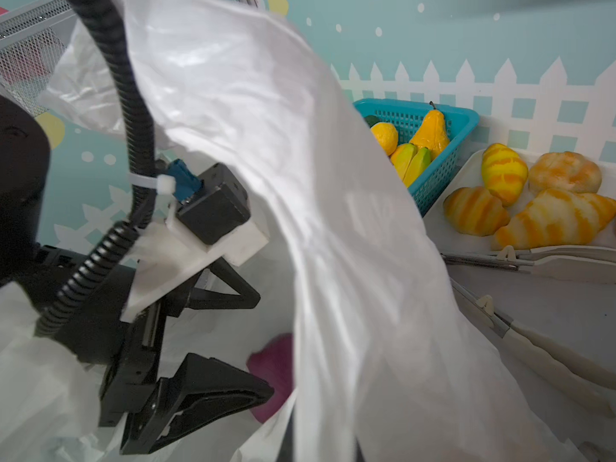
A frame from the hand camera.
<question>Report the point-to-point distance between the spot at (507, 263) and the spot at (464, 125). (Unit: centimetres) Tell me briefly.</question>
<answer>Estimated: 21.5 cm.</answer>
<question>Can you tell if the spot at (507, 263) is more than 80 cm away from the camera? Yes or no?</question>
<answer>no</answer>
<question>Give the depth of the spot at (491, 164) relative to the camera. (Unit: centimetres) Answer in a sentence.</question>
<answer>The spot at (491, 164) sits about 44.2 cm away.</answer>
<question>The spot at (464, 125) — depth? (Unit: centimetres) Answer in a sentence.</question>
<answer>It's roughly 43.8 cm from the lens.</answer>
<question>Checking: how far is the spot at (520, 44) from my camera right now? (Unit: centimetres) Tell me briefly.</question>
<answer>38.1 cm.</answer>
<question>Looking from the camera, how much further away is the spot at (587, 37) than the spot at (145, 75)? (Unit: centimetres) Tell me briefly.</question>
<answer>25.9 cm, approximately.</answer>
